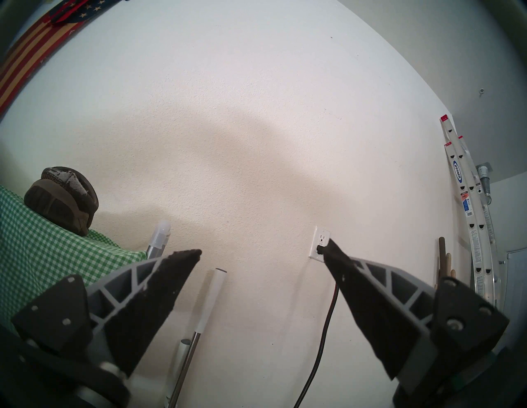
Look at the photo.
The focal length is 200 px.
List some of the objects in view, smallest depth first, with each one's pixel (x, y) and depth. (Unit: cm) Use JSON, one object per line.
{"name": "white handled metal pole", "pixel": [158, 242], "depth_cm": 22.4}
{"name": "white handled metal pole", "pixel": [182, 351], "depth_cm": 42.7}
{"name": "white handled metal pole", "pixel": [219, 275], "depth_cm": 50.4}
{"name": "white electrical outlet", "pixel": [321, 237], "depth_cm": 69.5}
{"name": "wooden handle", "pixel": [443, 272], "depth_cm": 94.0}

